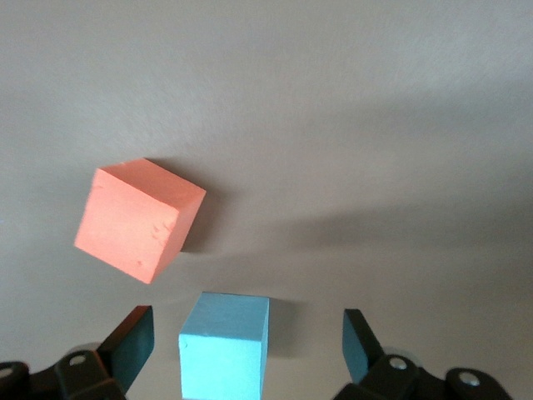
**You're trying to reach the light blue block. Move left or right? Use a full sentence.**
In this image, the light blue block sits on the gripper's left.

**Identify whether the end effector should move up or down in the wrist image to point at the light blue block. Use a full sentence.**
In the camera picture, the vertical way to aim at the light blue block is down.

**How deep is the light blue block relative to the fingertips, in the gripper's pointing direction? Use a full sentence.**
The axial distance from the jaws to the light blue block is 65 millimeters.

